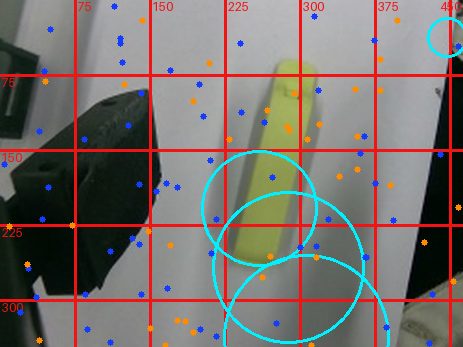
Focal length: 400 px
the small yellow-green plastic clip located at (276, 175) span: 6.8 centimetres.
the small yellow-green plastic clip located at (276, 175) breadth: 1.3 centimetres.
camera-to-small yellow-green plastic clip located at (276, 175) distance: 12.6 centimetres.
